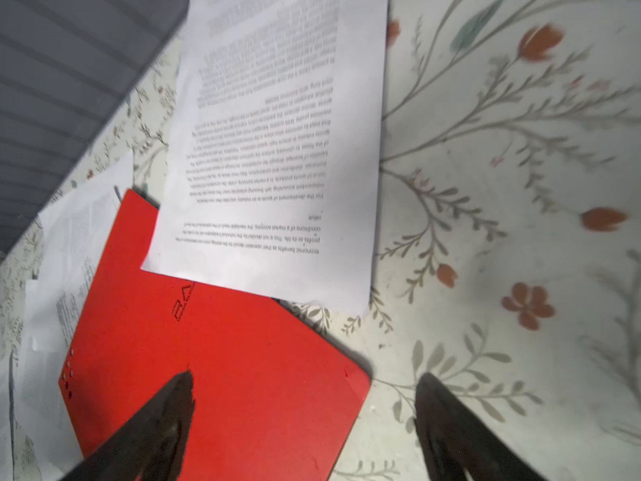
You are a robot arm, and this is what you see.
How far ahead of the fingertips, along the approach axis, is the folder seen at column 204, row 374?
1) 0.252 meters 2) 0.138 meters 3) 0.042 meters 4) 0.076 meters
4) 0.076 meters
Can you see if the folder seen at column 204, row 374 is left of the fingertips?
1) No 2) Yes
2) Yes
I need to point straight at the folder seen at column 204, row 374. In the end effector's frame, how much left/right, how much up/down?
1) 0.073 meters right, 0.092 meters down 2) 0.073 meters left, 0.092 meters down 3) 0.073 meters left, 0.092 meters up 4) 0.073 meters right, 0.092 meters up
2) 0.073 meters left, 0.092 meters down
